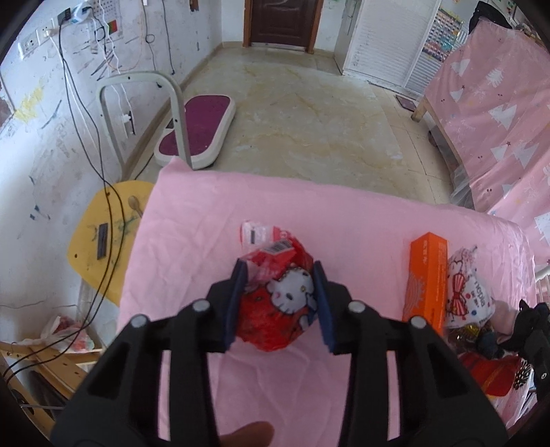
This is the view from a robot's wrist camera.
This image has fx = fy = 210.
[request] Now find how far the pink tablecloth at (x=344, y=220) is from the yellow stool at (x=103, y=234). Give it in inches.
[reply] 23.5 in
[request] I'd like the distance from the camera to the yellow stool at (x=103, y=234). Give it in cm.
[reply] 43.1 cm
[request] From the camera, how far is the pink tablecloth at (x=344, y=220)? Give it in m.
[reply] 0.147 m
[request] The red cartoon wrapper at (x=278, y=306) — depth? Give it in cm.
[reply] 9.2 cm
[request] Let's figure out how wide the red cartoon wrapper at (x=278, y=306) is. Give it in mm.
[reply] 33 mm
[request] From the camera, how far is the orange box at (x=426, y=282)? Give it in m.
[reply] 0.111 m
